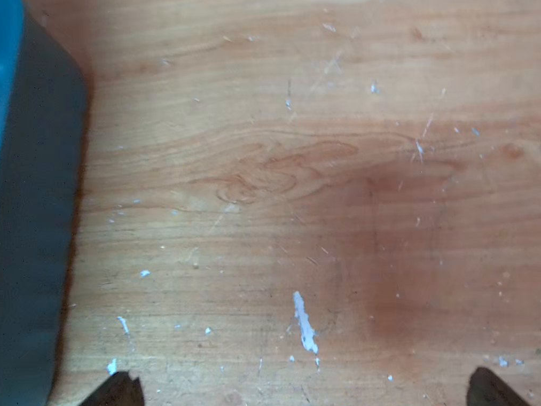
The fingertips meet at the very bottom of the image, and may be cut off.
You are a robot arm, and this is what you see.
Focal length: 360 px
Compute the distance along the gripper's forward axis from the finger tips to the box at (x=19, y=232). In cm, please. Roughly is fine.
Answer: For the fingertips to be even with the box at (x=19, y=232), the arm must advance 8 centimeters.
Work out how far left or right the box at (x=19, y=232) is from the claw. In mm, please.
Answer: Seen from the wrist camera, the box at (x=19, y=232) is offset from the fingertips by 134 millimeters to the left.
